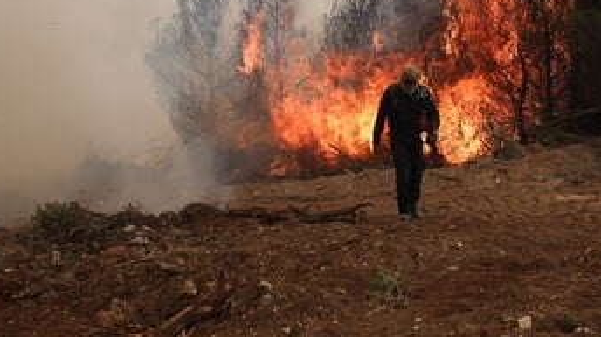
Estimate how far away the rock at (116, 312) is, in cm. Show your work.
Endpoints: (93, 315), (134, 315)
Actual size ≈ 33.3 cm
Size in pixels = 134 - 93 = 41 px
Focal length ≈ 780 px
Distance from the camera = focal length × actual size / size in pixels = 780 × 33.3 / 41 = 633.5 cm
